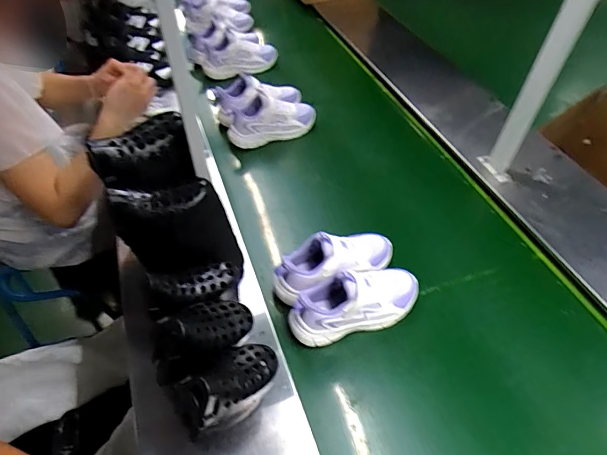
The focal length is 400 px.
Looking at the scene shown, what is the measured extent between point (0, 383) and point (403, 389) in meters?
0.993

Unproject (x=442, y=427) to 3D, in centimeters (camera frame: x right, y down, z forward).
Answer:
(21.4, 30.8, 61.2)

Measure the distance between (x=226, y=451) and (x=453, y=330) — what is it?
16.90 inches

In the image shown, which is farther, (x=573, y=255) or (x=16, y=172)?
(x=573, y=255)

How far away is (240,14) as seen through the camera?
151.7 centimetres

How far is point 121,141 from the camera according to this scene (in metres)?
0.577

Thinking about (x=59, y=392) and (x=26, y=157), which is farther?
(x=59, y=392)

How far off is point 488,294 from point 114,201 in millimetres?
661

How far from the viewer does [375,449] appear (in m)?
0.586

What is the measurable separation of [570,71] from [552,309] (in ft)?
6.570

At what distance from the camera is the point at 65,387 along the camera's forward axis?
1034 mm

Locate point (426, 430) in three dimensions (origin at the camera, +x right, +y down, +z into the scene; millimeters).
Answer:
(188, 312, 608)

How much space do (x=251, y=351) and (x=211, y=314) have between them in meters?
0.075

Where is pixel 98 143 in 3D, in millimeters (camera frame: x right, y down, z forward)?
(-287, -118, 561)

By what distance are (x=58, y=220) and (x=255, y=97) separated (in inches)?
20.84

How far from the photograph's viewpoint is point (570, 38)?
0.715 meters

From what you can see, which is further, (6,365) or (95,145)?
(6,365)

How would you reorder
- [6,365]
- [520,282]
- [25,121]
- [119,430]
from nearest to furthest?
1. [25,121]
2. [520,282]
3. [119,430]
4. [6,365]

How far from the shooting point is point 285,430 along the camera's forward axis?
22.33 inches

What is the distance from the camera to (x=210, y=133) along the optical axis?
4.229 feet

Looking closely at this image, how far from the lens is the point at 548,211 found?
0.872 m

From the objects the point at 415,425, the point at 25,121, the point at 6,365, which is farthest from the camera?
the point at 6,365

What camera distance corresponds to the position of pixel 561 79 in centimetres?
224.5
